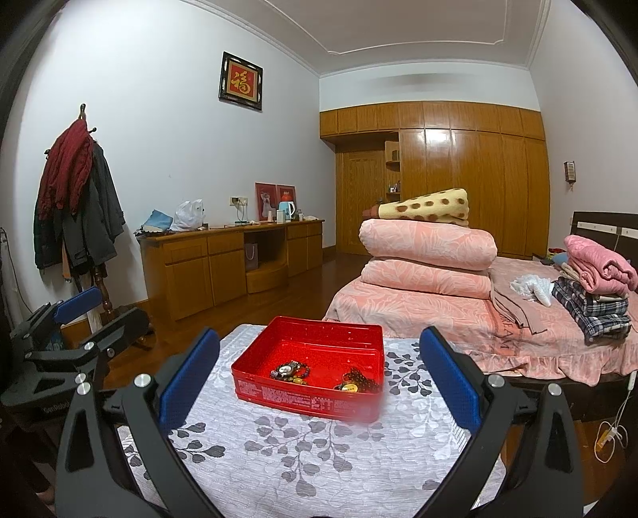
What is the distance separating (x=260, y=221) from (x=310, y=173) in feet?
4.741

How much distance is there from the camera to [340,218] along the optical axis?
14.213 feet

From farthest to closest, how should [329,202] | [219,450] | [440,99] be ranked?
[329,202], [440,99], [219,450]

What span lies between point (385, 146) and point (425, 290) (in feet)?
10.254

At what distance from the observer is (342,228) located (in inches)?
171.30

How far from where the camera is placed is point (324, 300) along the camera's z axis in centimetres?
214.9

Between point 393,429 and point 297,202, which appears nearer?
point 393,429

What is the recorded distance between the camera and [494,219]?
8.729 ft

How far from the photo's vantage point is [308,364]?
0.488 m

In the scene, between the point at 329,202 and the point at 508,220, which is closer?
the point at 508,220

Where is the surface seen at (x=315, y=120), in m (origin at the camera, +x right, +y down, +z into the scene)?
(-0.071, -2.307, 3.529)

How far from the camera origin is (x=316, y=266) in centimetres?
312.3

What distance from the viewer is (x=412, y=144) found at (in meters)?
3.026

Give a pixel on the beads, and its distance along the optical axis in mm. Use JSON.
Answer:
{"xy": [357, 385], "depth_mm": 389}

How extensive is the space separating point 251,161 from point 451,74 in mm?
3219

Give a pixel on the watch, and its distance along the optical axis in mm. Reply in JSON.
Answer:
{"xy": [288, 371], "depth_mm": 429}

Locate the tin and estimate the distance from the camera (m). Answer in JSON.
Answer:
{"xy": [309, 401], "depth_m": 0.330}

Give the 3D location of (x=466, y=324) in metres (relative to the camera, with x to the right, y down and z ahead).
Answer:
(0.537, 0.232, 0.761)

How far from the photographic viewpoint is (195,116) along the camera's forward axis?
179.8cm

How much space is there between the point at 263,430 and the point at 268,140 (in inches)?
119.78
